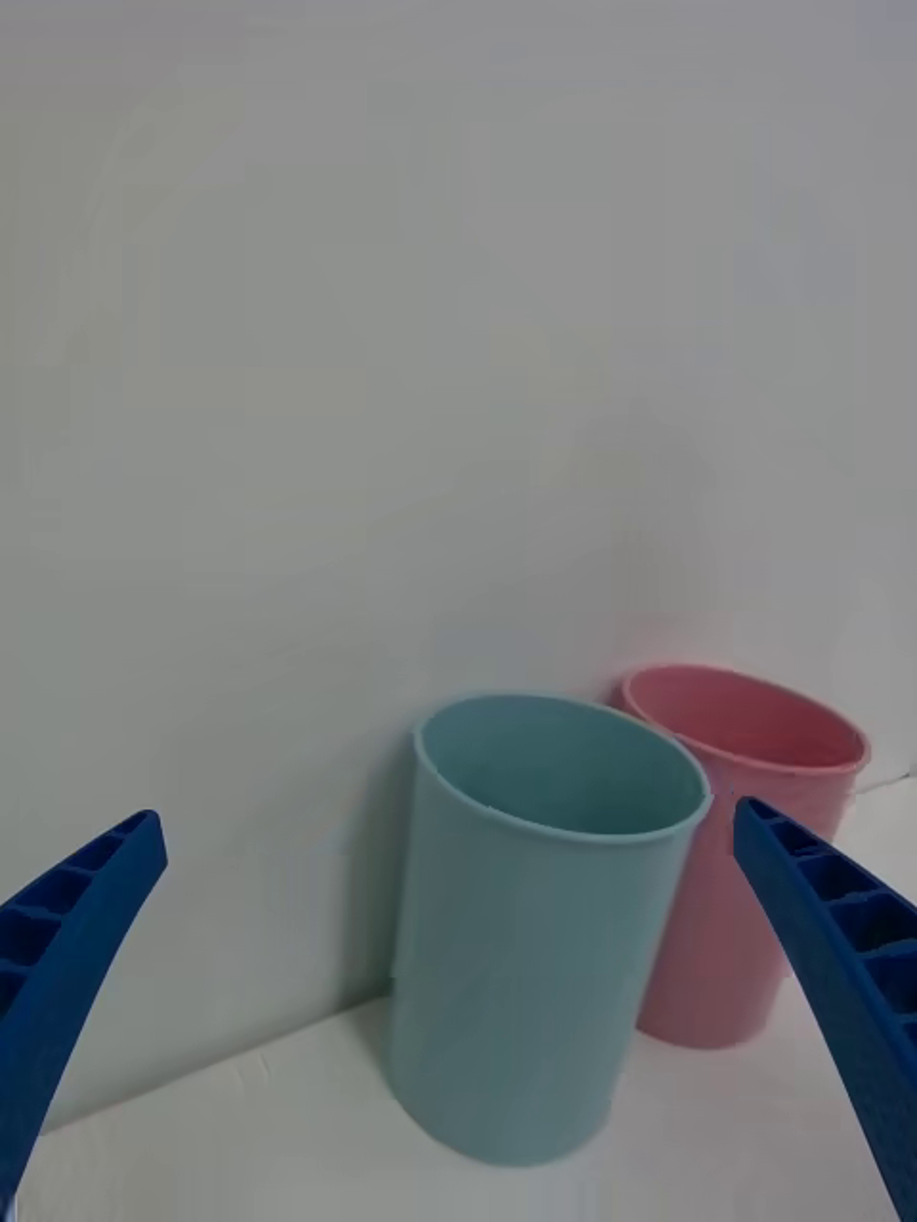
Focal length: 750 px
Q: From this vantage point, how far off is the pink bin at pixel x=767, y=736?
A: Approx. 58.4 cm
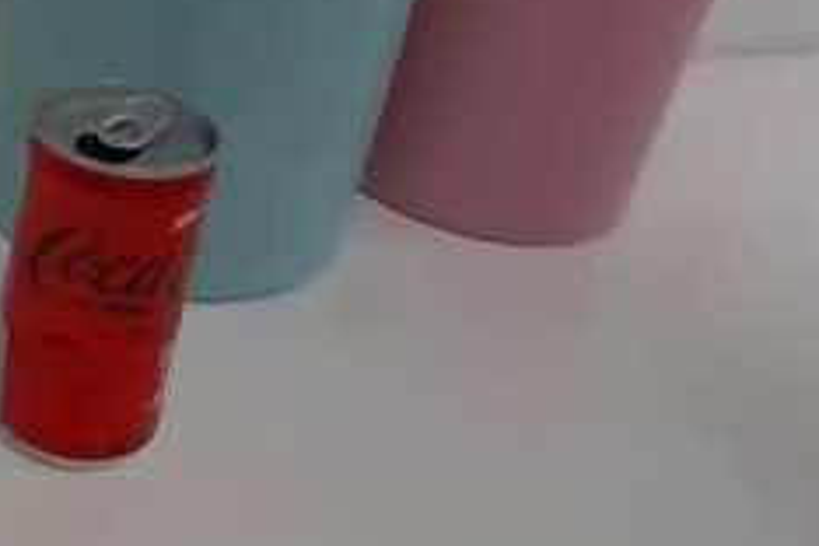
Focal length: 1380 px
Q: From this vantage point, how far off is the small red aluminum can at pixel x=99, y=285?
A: Approx. 37.3 cm
